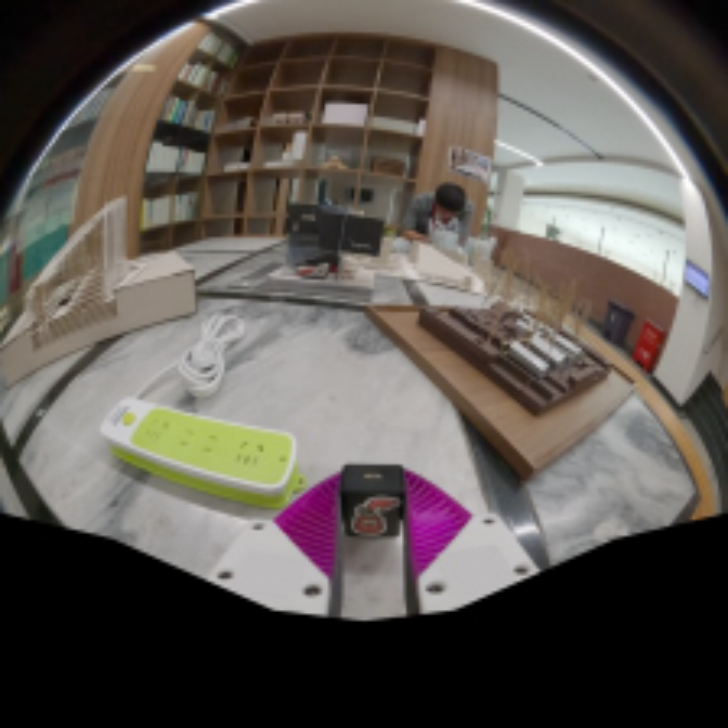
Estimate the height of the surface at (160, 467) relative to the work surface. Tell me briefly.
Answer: Relative to the work surface, the height of the surface at (160, 467) is 17 mm.
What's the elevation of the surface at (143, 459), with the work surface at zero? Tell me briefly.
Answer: Measured up from the work surface, the surface at (143, 459) is at 21 mm.
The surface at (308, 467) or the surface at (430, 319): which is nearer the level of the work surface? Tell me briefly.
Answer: The one that's lower is the surface at (308, 467).
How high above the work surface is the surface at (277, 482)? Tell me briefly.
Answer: The surface at (277, 482) is 30 mm above the work surface.
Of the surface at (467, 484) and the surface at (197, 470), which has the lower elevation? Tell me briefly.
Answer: The one that's lower is the surface at (467, 484).
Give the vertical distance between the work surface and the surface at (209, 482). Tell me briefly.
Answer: Relative to the work surface, the height of the surface at (209, 482) is 21 mm.
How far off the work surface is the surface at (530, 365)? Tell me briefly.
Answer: Relative to the work surface, the height of the surface at (530, 365) is 37 mm.
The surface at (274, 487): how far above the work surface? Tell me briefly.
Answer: Measured up from the work surface, the surface at (274, 487) is at 28 mm.
